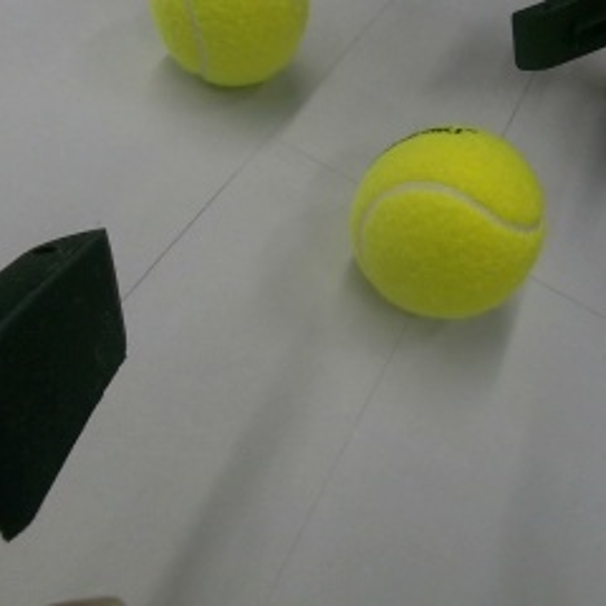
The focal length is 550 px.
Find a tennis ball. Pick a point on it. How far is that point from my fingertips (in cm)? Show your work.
Where the fingertips would meet: at (357, 279), depth ≈ 10.8 cm
Tennis ball: at (445, 208), depth ≈ 16.4 cm
Forward = object depth − fingertip depth = 16.4 − 10.8 = 5.6 cm
Right of the fingertips ≈ 2.9 cm
Down from the fingertips ≈ -2.4 cm
Distance = √(forward² + right² + down²) = √(5.6² + 2.9² + (-2.4)²) = 6.7 cm
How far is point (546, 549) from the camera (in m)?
0.18
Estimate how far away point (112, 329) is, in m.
0.09
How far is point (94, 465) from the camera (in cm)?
16.3
